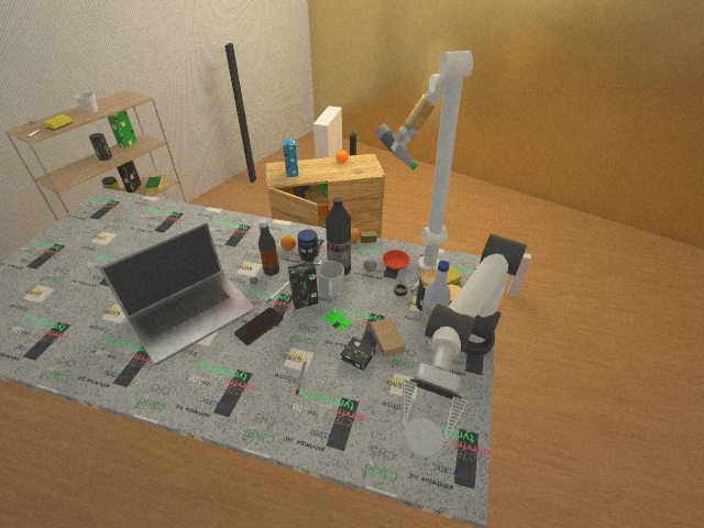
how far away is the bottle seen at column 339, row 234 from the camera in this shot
1.42 m

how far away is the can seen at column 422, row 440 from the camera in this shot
0.84 m

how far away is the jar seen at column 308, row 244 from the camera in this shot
1.56 m

